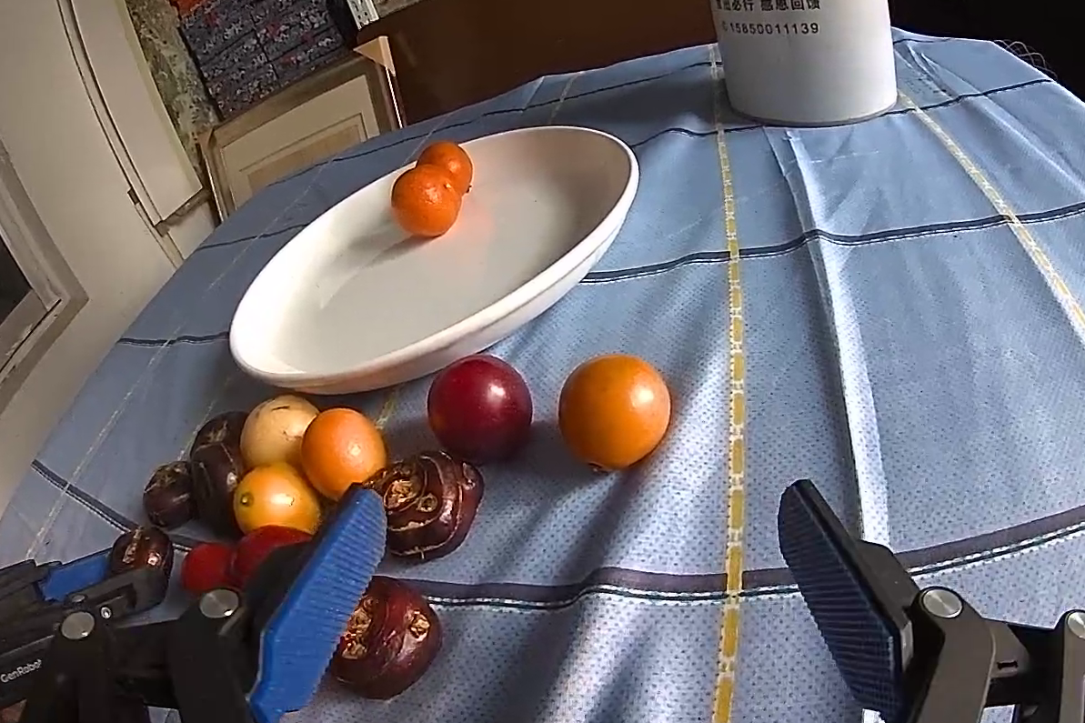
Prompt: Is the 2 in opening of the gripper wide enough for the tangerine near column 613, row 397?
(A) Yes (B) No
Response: (A)

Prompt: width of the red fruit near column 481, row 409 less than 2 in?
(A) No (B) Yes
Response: (B)

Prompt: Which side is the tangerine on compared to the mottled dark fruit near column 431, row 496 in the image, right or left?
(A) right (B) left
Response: (A)

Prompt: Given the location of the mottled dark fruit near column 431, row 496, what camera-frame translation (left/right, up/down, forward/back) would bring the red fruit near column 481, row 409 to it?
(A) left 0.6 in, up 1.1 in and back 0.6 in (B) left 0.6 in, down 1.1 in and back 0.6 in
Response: (B)

